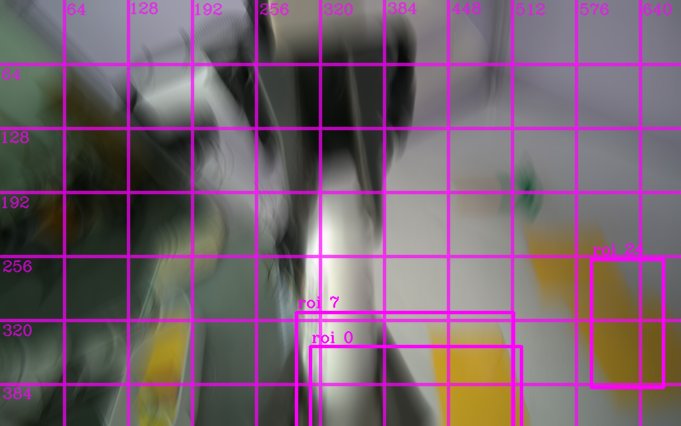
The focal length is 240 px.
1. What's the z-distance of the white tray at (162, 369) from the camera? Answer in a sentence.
Relative to the camera, the white tray at (162, 369) sits at a depth of 20.2 inches.
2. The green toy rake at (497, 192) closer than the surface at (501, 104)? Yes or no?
yes
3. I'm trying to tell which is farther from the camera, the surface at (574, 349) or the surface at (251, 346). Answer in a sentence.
Between the surface at (574, 349) and the surface at (251, 346), the more distant from the lens is the surface at (251, 346).
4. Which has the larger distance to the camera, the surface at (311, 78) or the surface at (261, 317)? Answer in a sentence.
Checking the surface at (311, 78) against the surface at (261, 317), the farther from the camera turns out to be the surface at (261, 317).
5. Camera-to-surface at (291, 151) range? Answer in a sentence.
The distance from the camera to the surface at (291, 151) comes out to 3.8 inches.
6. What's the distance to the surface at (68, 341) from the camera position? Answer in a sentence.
The surface at (68, 341) appears at a camera distance of 24.8 inches.
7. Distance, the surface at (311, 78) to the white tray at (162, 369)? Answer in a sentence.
A straight line from the surface at (311, 78) to the white tray at (162, 369) would be 26.0 inches long.
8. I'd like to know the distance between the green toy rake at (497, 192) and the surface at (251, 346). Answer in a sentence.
The Euclidean distance from the green toy rake at (497, 192) to the surface at (251, 346) measures 24.8 inches.
